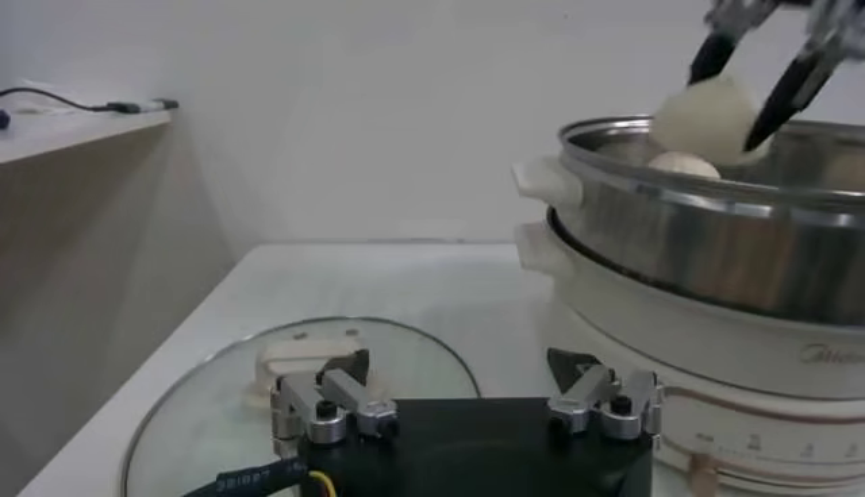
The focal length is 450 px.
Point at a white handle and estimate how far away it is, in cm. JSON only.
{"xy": [548, 184], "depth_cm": 32.5}
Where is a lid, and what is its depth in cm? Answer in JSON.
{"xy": [203, 435], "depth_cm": 35.4}
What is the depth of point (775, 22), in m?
0.562
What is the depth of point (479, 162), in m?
0.654
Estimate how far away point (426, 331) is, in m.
0.487
